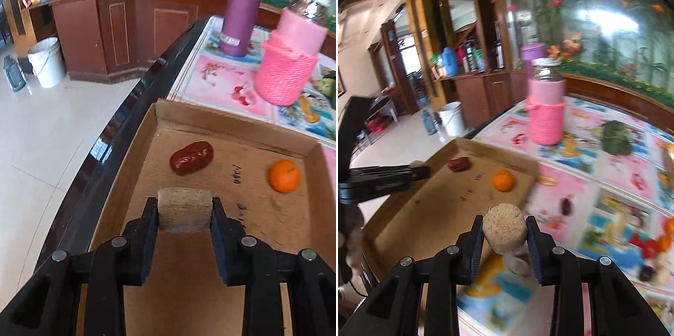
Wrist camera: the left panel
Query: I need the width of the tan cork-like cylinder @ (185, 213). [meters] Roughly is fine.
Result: 0.03 m
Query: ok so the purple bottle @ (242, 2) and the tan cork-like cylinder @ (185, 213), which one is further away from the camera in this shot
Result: The purple bottle
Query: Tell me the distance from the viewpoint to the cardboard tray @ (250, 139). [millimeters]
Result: 226 mm
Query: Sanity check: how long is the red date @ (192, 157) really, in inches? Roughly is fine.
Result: 2 in
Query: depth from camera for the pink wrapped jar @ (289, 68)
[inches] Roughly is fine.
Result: 9 in
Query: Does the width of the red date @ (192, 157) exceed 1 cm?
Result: Yep
